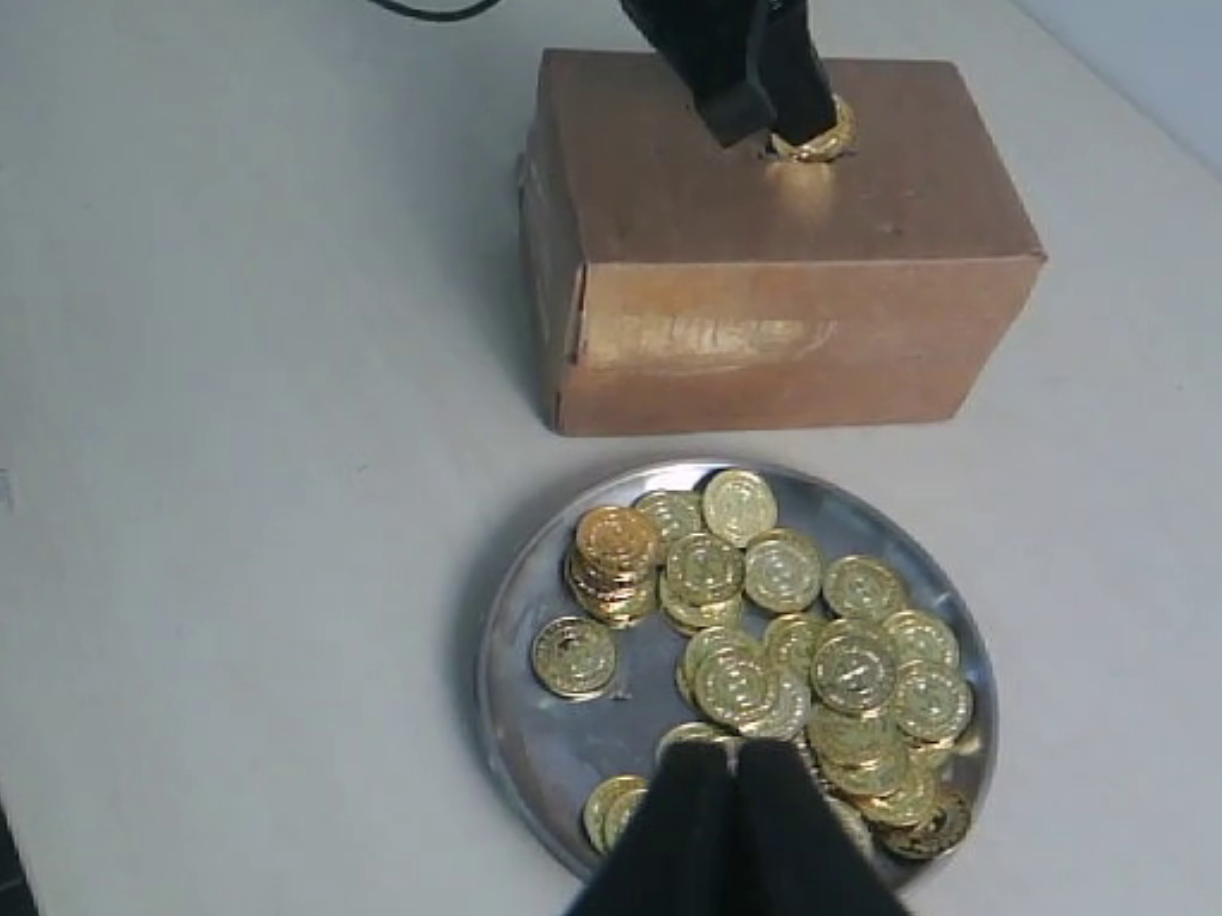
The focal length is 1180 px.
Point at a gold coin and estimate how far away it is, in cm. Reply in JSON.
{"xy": [740, 508], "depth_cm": 49.9}
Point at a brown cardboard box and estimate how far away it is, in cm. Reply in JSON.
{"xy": [718, 288], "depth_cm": 45.4}
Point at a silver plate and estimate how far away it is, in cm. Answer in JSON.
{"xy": [548, 747], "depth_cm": 43.2}
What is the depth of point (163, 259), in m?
0.536
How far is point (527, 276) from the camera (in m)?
0.555
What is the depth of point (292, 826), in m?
0.403
